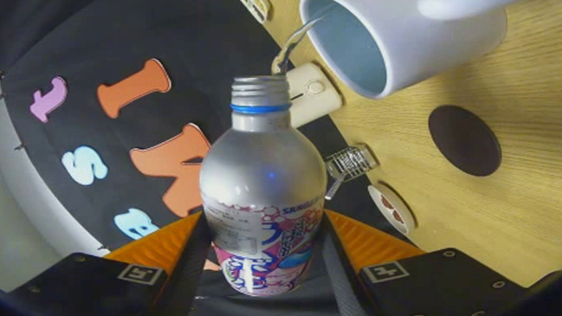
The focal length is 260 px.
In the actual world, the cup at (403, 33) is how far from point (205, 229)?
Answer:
5.6in.
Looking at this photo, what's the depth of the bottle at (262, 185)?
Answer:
4.1in.
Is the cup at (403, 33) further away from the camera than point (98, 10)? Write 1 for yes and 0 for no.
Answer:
0
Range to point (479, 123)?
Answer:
6.8in.
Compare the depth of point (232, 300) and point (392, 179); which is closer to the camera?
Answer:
Point (392, 179).
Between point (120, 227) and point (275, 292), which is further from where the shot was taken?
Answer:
Point (120, 227).
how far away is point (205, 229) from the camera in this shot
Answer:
5.4in.
